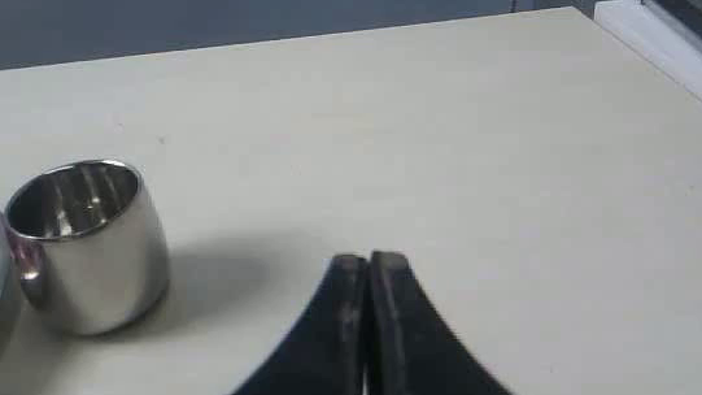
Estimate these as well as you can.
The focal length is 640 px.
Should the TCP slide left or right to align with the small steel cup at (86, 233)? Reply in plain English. With the gripper as reference, the small steel cup at (86, 233) sits to the left.
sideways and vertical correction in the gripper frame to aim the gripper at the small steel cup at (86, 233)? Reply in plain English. The alignment correction needed for the small steel cup at (86, 233) in the gripper frame is 5.3in left and 3.3in down.
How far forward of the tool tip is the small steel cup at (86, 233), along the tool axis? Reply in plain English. The small steel cup at (86, 233) lies ahead of the gripper tips, along the gripper axis, by 6.9in.
